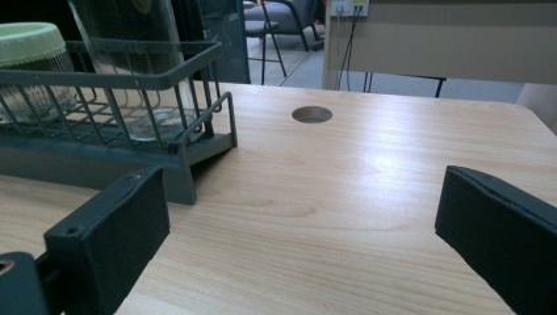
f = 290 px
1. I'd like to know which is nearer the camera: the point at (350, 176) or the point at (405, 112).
The point at (350, 176).
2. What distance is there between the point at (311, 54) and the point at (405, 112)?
2.84 m.
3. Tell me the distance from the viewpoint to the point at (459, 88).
2.06 m.
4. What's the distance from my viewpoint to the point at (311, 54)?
2.99 m.
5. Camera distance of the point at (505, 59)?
1.26 m.
